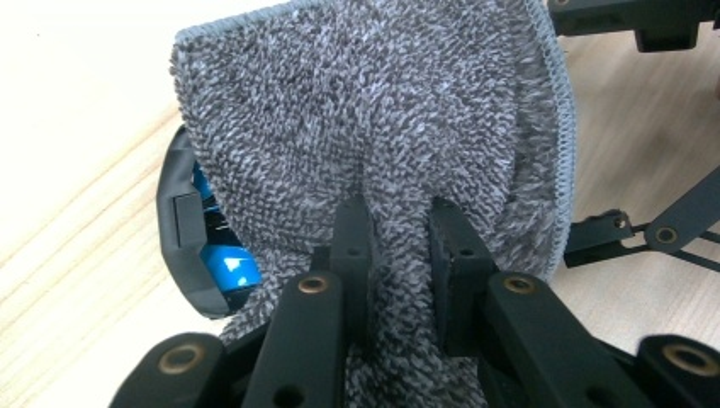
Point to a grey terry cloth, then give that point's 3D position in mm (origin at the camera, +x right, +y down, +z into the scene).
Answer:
[374, 102], at (4, -28, 101)

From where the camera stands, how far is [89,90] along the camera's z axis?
0.552ft

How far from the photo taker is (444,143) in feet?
0.32

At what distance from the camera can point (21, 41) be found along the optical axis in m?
0.17

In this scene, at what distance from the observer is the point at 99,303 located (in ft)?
0.47

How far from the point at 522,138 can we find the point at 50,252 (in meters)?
0.18

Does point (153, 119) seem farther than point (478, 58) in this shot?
Yes

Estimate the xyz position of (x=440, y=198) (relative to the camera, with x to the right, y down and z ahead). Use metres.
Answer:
(0.021, -0.002, 0.096)

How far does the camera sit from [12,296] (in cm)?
14.3

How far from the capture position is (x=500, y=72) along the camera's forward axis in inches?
4.03

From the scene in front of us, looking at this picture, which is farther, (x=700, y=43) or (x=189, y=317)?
(x=700, y=43)

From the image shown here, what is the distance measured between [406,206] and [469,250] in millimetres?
24

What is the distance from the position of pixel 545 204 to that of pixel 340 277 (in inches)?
2.27

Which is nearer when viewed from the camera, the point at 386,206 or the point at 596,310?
the point at 386,206

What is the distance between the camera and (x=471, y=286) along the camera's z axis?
74 millimetres

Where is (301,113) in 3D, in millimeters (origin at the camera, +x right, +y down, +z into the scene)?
(-17, -26, 107)

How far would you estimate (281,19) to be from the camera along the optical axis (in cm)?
10.7

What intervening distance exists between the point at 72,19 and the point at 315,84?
0.514 feet
